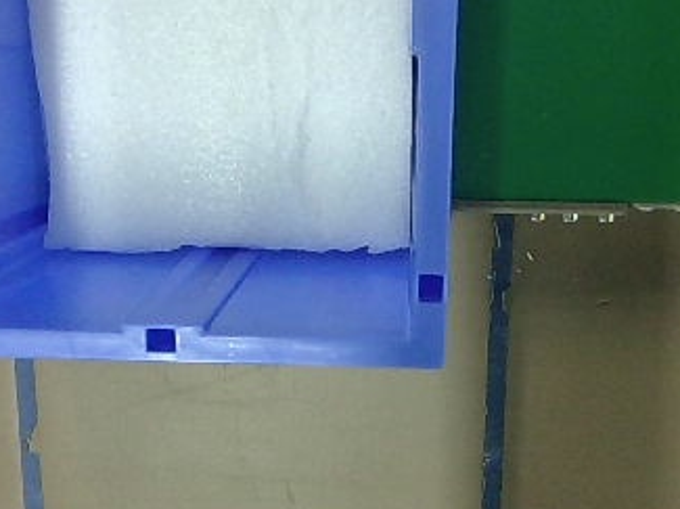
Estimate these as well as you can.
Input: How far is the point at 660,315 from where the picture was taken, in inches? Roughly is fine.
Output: 19 in
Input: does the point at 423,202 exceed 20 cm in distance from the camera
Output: yes
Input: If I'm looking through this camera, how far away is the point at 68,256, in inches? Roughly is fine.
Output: 18 in
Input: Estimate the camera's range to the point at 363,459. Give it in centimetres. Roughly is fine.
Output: 50 cm
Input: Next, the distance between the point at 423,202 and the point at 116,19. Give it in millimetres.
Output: 179 mm
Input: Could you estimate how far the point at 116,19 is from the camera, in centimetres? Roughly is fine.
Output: 43 cm
